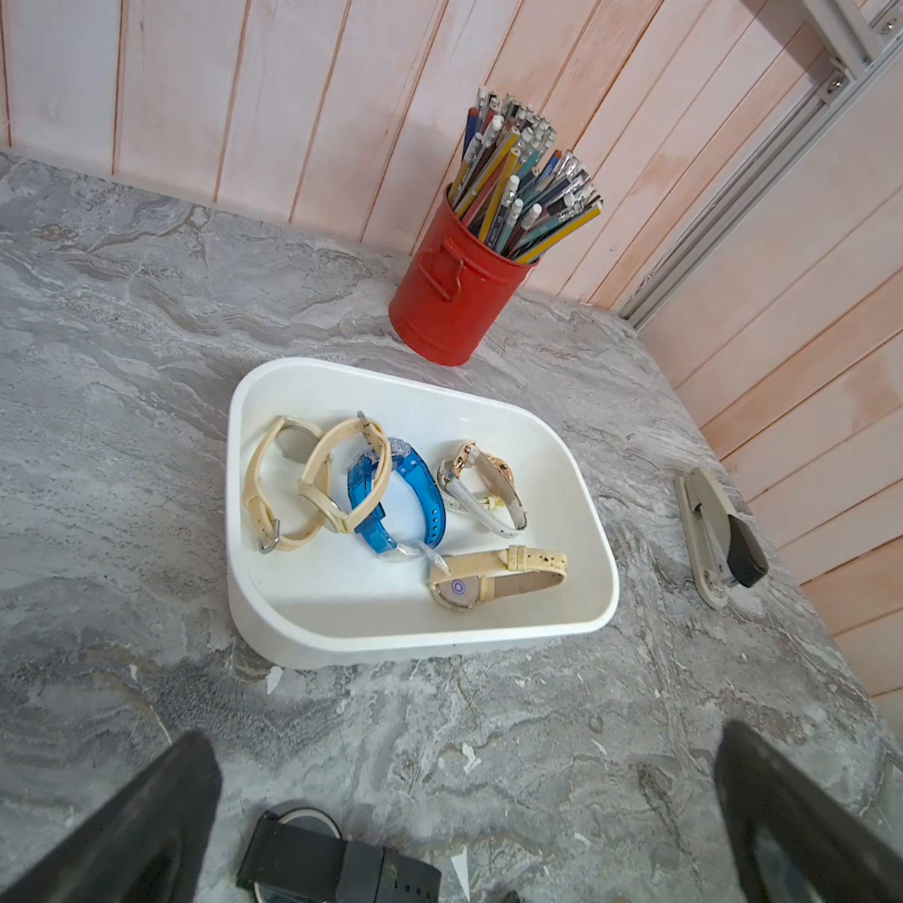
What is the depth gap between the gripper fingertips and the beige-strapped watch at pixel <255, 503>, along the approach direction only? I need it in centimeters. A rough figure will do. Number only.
18
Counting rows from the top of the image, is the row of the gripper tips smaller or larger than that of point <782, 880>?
smaller
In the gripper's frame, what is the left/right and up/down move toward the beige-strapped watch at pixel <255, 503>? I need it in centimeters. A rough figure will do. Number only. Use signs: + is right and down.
-12, 6
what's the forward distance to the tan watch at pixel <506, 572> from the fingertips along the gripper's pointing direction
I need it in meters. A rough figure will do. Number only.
0.19
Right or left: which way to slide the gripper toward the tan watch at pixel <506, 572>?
right
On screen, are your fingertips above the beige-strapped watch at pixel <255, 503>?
no
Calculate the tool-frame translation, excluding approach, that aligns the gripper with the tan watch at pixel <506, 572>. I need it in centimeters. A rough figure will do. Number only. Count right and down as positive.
2, 11
